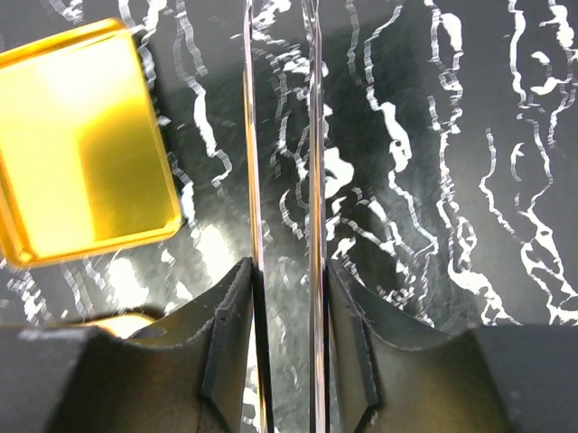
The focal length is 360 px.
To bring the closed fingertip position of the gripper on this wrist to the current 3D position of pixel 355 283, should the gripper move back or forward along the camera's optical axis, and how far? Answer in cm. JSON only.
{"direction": "back", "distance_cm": 3.8}

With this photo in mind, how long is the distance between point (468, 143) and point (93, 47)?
309mm

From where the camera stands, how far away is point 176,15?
275 millimetres

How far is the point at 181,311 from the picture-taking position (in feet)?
0.298

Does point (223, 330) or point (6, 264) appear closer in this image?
point (223, 330)

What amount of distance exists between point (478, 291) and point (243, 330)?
237 mm

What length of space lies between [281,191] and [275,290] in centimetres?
8.4

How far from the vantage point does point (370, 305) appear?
93 millimetres

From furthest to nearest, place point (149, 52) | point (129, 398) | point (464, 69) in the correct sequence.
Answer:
point (149, 52)
point (464, 69)
point (129, 398)

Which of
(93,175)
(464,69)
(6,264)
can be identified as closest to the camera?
(464,69)

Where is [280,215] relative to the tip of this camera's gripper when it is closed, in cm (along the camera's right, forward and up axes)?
(-0.8, 14.2, 2.4)

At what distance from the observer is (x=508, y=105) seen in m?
0.256

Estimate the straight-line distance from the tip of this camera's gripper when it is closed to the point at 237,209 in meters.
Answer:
0.155

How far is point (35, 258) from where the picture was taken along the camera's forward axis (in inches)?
12.71

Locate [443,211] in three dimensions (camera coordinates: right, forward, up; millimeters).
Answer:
(118, 274, 7)

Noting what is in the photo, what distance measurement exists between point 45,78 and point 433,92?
1.044ft

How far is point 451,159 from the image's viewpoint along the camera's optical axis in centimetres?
26.7

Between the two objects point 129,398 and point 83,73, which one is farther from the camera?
point 83,73

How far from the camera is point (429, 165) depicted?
0.886 ft

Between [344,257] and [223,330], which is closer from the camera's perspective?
[223,330]

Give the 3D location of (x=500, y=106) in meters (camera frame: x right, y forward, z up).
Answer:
(0.153, 0.257, 0.083)

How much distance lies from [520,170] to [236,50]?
0.235 m

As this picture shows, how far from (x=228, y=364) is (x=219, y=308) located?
1.4 cm

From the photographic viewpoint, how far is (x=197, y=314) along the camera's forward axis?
3.44 inches

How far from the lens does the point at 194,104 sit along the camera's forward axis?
28.5 cm

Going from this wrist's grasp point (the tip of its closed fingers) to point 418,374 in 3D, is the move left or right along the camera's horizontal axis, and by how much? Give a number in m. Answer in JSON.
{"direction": "right", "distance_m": 0.019}

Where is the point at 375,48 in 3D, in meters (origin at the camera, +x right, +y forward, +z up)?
(0.061, 0.261, 0.128)
